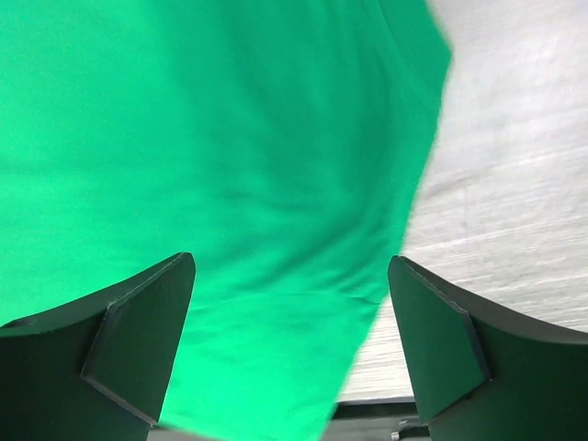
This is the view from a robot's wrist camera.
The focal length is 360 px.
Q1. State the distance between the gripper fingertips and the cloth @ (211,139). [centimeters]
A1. 8.4 centimeters

